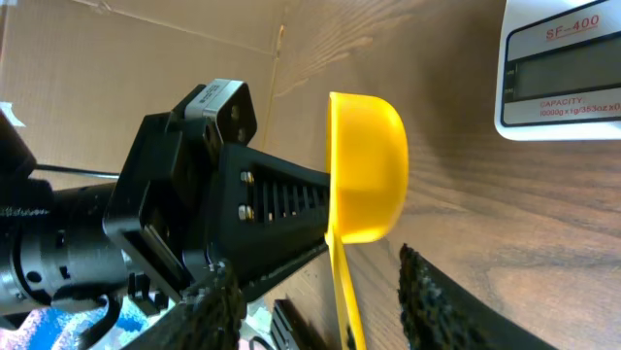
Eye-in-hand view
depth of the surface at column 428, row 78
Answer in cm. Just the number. 27.7
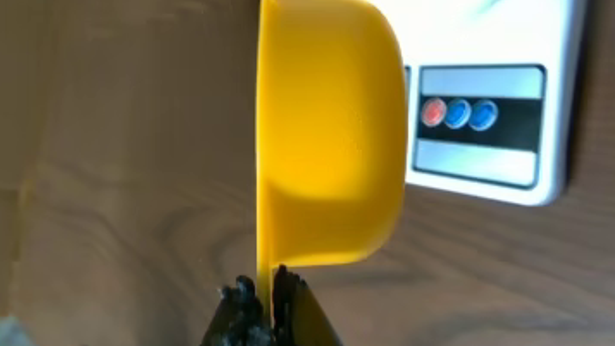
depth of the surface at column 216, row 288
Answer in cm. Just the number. 45.3
